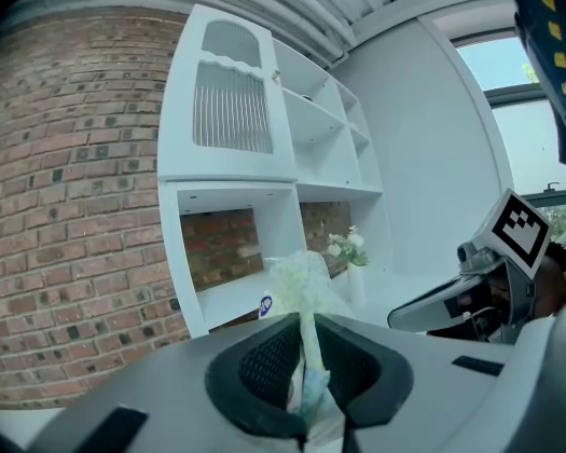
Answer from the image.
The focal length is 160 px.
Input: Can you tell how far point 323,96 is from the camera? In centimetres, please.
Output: About 72.3 centimetres.
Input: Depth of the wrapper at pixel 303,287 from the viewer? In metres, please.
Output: About 0.110 metres.
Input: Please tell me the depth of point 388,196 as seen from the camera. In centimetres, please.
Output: About 83.5 centimetres.
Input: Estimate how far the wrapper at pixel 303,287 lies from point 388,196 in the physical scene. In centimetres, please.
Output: About 97.1 centimetres.
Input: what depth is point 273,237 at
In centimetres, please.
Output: About 50.7 centimetres.
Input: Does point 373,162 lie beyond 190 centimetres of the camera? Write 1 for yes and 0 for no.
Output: 0
